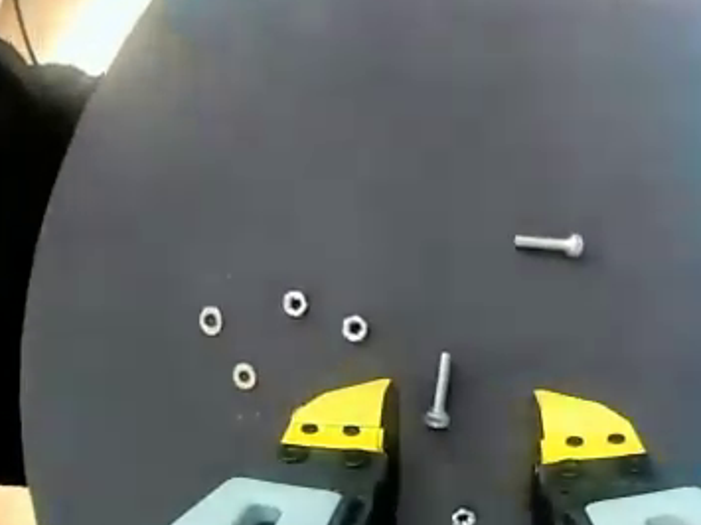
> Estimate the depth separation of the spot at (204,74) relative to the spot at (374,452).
Just about 8.9 cm.
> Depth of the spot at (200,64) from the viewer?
17.5 cm from the camera.
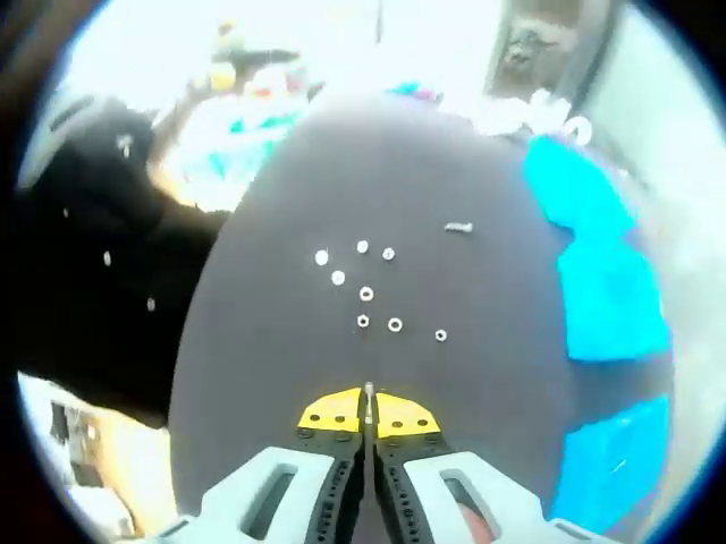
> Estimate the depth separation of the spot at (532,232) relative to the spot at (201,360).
Just about 6.2 cm.
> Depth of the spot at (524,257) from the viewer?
19.8 cm from the camera.
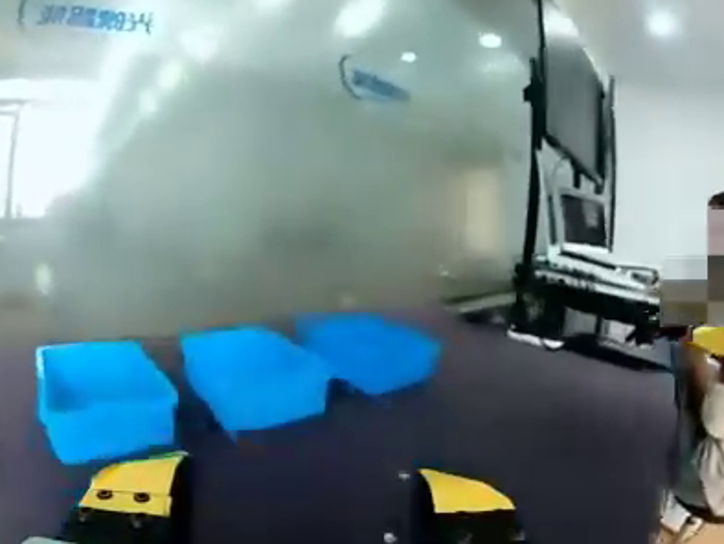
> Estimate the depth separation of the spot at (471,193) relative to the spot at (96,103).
Just about 72.9 cm.
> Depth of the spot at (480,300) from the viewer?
133.7 cm from the camera.
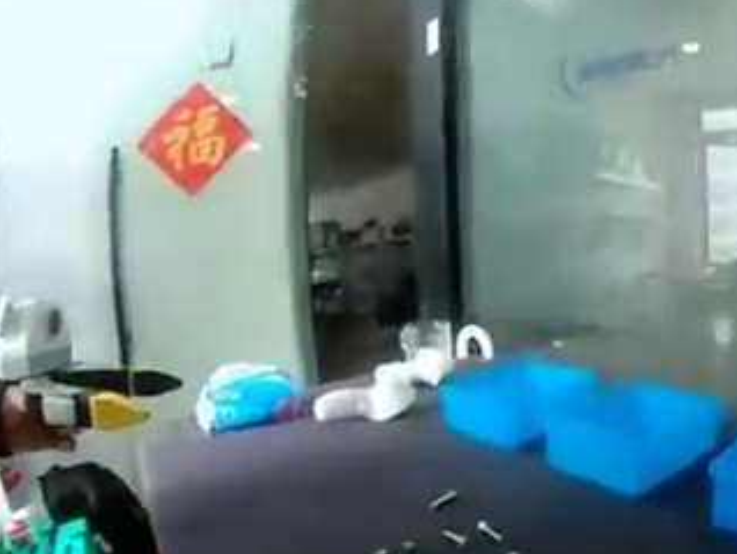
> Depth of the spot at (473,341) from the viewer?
99.8 cm from the camera.
